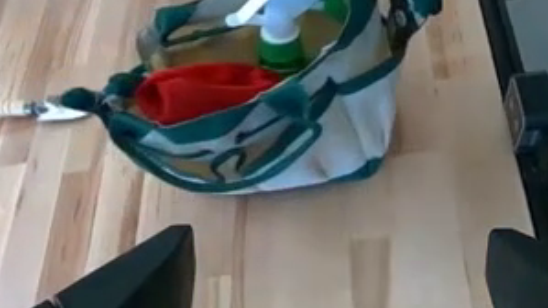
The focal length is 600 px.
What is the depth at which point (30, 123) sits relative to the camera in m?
0.617

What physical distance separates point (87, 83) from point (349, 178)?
1.030ft

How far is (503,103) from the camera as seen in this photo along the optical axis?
48.2 cm

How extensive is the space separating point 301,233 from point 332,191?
43 mm

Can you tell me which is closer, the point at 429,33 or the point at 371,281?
the point at 371,281

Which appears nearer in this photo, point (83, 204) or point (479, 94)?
point (479, 94)

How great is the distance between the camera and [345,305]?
432 millimetres

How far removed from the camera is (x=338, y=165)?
1.394 feet

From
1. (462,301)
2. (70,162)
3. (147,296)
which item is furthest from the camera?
(70,162)

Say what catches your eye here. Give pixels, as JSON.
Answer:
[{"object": "green-and-white spray bottle", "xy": [290, 4]}]

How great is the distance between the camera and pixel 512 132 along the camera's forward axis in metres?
0.452

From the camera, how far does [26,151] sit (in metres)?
0.598

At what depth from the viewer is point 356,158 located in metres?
0.429

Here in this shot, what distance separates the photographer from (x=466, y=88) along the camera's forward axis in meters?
0.498

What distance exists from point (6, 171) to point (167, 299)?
562 mm

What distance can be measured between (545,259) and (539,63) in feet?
4.962

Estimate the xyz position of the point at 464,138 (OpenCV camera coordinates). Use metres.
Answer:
(0.153, -0.013, 0.474)

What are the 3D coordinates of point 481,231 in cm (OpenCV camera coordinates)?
(15.2, 5.7, 43.2)
